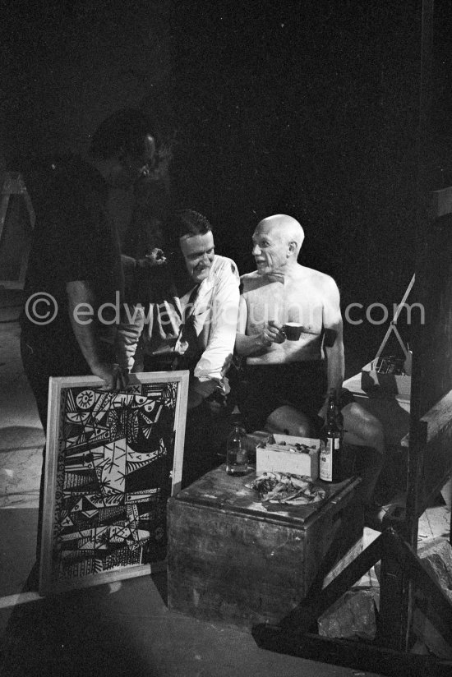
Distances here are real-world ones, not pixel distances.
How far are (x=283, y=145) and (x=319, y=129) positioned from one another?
0.66 ft

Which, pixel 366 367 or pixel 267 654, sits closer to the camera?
pixel 267 654

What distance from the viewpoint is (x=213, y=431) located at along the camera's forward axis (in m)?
4.07

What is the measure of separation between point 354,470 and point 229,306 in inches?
47.6

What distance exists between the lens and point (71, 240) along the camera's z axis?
11.4 feet

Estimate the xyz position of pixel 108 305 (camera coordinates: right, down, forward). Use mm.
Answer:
(-609, -172, 3619)

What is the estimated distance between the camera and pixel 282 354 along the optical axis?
3.91m

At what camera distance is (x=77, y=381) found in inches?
138

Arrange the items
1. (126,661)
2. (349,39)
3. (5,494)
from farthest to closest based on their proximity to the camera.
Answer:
(5,494), (349,39), (126,661)

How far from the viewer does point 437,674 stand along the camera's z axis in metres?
2.72

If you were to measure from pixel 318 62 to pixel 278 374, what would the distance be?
1.68 meters

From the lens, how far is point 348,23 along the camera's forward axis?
3.65 meters

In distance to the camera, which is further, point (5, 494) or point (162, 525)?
point (5, 494)

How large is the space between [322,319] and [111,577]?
1.80m

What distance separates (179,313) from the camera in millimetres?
3846

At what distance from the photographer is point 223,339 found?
3.95 meters

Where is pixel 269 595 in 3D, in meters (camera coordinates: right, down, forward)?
(0.20, 1.17, 3.20)

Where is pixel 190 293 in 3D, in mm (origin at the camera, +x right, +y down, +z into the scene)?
(-197, -247, 3857)

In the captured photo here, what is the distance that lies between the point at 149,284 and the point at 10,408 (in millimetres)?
1083

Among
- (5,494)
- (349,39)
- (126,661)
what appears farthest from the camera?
(5,494)

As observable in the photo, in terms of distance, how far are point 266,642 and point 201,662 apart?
30 cm

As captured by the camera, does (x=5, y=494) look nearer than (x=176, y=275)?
No

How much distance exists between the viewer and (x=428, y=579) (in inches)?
115
